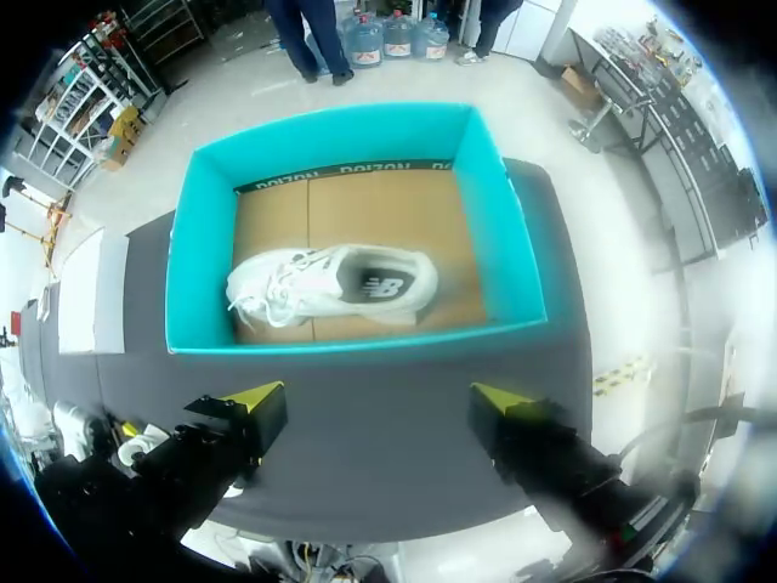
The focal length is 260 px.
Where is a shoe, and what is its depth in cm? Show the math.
Position in the image: (282, 288)
Endpoints: (331, 248), (332, 315)
Span in the image = sqrt((332 - 331)^2 + (315 - 248)^2) = 67 px
Physical span ≈ 7.1 cm
Distance from the camera = focal length * physical span / span in the image = 260 * 7.1 / 67 = 27.6 cm
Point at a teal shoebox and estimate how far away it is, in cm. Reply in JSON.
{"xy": [359, 139], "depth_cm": 31.8}
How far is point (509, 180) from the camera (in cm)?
23.5
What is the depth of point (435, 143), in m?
0.336
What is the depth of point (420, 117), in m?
0.281
